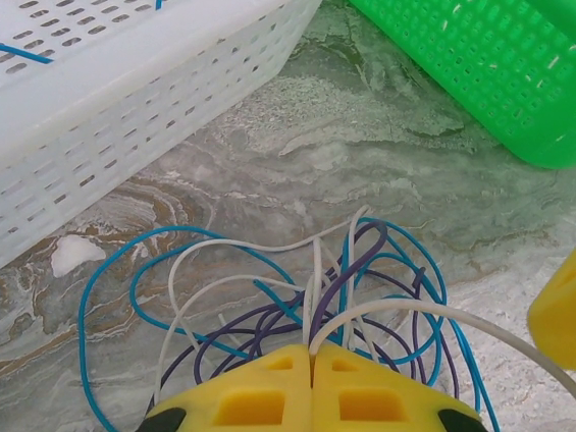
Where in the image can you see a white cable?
(432, 309)

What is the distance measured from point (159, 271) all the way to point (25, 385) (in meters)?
0.063

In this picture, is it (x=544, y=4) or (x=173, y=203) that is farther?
(x=173, y=203)

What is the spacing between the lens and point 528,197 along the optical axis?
0.743 ft

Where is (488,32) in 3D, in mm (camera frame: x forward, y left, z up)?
(195, -101, 92)

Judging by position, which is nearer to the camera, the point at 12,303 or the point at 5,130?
the point at 5,130

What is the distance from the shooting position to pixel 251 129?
0.221 m

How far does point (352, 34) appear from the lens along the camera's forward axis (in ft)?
0.882

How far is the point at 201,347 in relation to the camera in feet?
0.528

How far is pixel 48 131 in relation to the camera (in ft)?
0.282

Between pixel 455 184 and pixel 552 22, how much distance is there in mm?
92

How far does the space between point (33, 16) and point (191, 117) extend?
125 mm

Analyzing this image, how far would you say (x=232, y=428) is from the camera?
59 mm

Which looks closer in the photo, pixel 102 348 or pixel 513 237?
pixel 102 348

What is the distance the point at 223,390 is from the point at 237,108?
18.2cm

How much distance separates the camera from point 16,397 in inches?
5.95

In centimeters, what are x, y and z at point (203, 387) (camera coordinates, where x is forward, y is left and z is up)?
(7.1, 1.5, -3.0)

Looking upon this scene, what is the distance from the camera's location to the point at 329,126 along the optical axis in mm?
230
